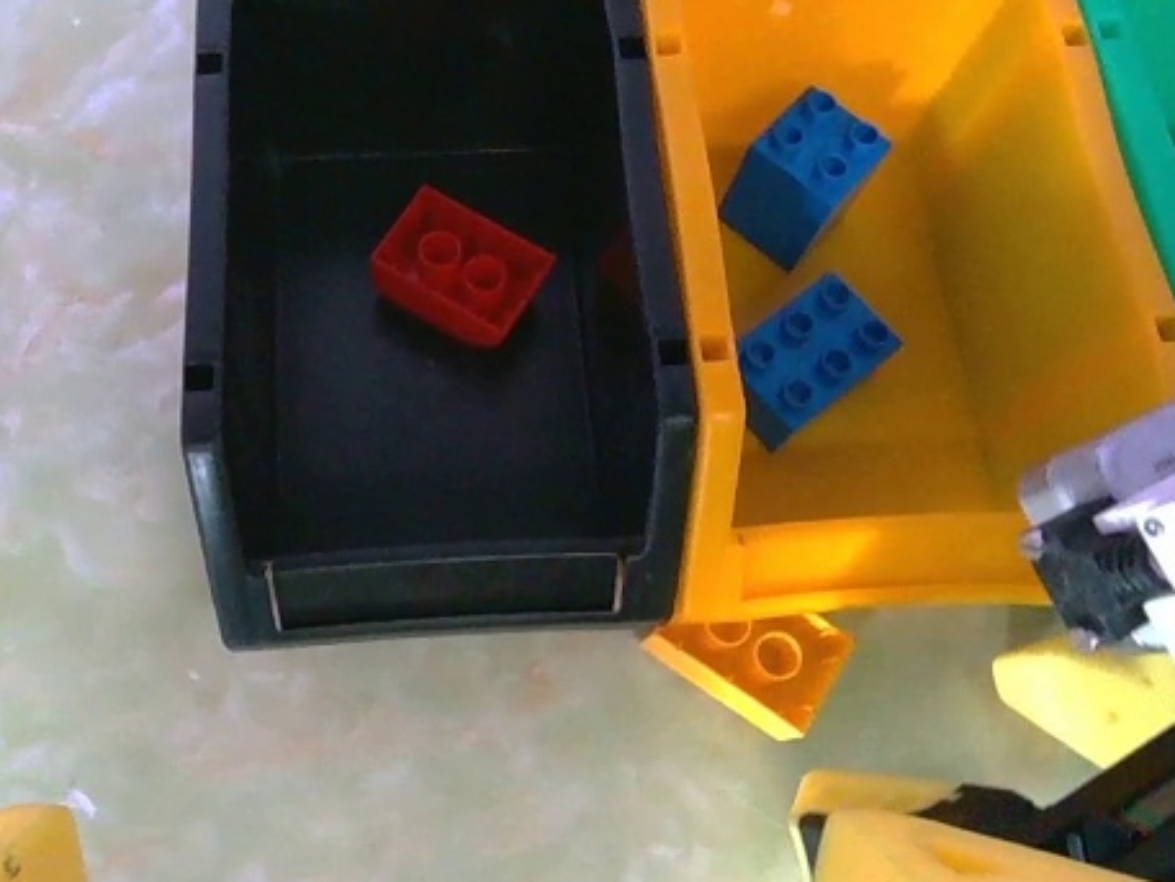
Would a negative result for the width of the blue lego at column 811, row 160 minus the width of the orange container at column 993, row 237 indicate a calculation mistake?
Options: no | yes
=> no
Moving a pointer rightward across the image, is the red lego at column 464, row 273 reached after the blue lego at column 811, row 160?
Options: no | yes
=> no
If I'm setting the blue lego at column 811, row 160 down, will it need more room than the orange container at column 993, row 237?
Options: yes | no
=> no
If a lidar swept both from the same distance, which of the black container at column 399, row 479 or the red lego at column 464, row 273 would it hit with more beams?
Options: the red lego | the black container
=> the black container
